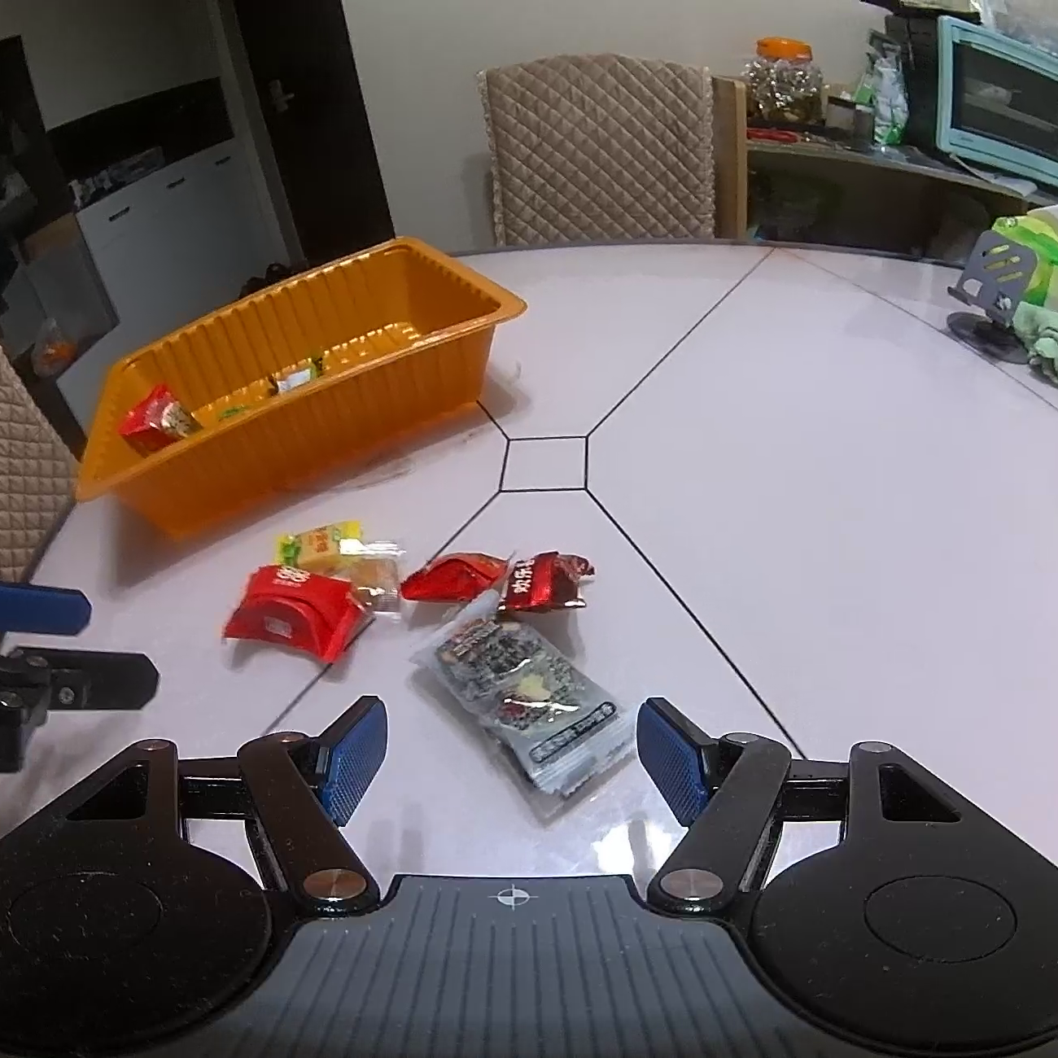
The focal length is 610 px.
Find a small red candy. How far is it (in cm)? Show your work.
Position in the image: (452, 578)
Endpoints: (407, 577), (500, 577)
Apparent size = 500 - 407 = 93 px
True size ≈ 4.0 cm
Depth = focal length × true size / apparent size = 610 × 4.0 / 93 = 26.2 cm
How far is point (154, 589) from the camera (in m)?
0.31
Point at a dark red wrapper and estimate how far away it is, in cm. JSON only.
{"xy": [547, 582], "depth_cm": 23.9}
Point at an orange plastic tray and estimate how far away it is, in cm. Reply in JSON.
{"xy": [398, 321], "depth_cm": 47.4}
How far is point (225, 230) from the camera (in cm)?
234.4
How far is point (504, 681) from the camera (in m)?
0.21
